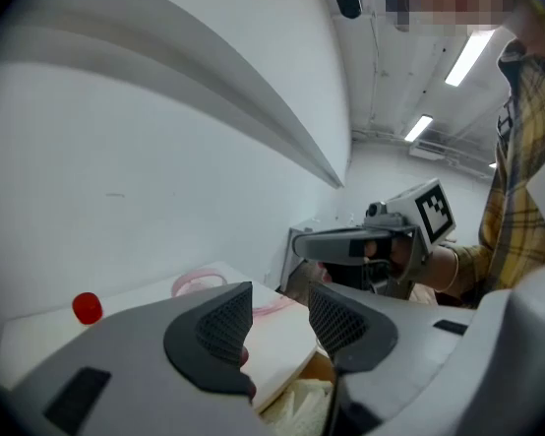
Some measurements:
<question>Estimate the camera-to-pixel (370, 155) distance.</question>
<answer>around 3560 millimeters</answer>
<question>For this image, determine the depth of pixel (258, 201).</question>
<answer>around 829 millimeters</answer>
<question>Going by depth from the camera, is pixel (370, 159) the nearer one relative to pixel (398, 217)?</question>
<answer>no</answer>
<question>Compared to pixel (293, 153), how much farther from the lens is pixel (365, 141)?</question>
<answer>around 2453 millimeters</answer>
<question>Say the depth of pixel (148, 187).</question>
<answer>around 351 millimeters</answer>
